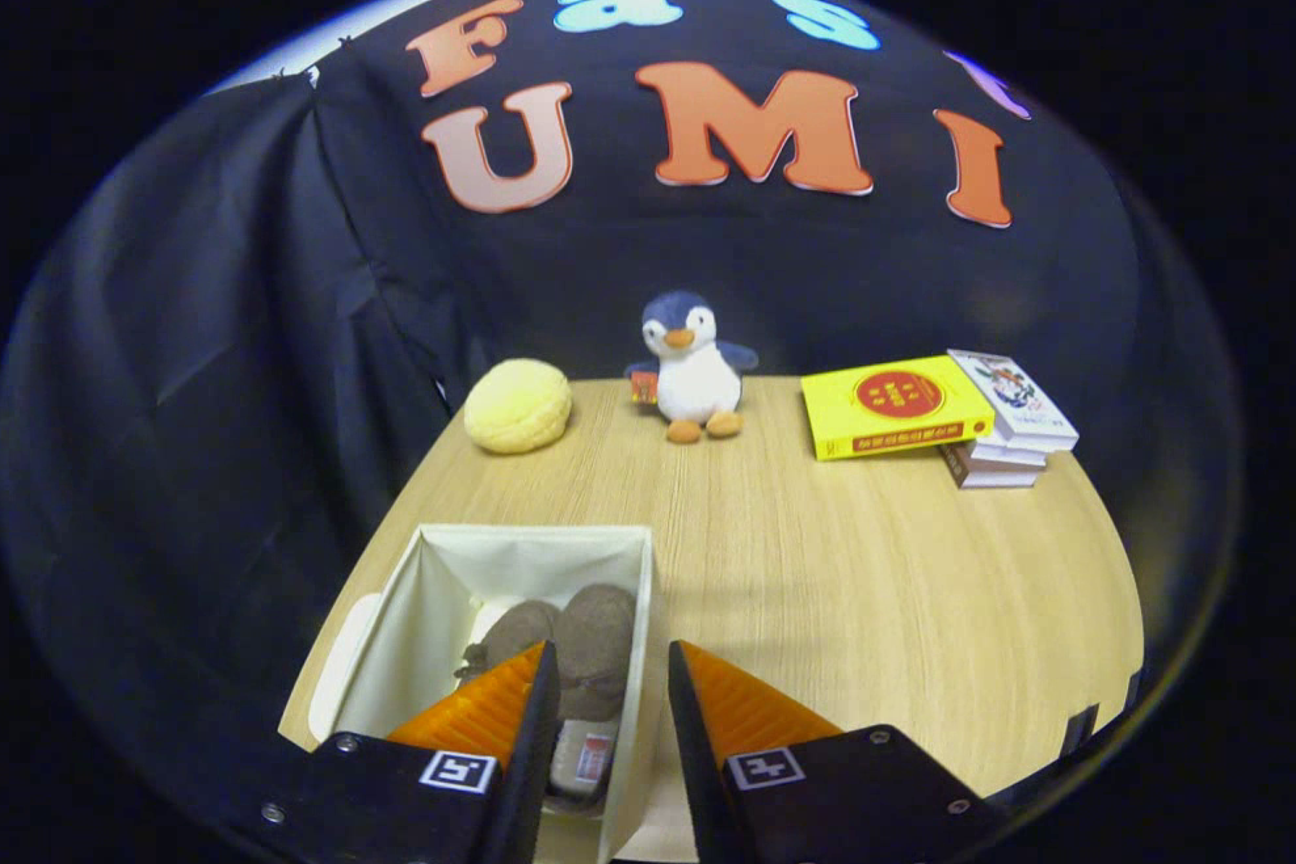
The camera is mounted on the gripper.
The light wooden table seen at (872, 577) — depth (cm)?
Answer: 38.3 cm
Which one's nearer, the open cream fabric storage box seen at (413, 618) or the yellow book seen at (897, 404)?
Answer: the open cream fabric storage box
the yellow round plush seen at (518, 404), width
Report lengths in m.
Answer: 0.157 m
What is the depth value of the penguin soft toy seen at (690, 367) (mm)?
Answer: 554 mm
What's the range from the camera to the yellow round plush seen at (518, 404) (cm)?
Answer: 57.0 cm
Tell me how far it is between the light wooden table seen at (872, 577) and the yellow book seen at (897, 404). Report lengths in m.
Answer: 0.280 m
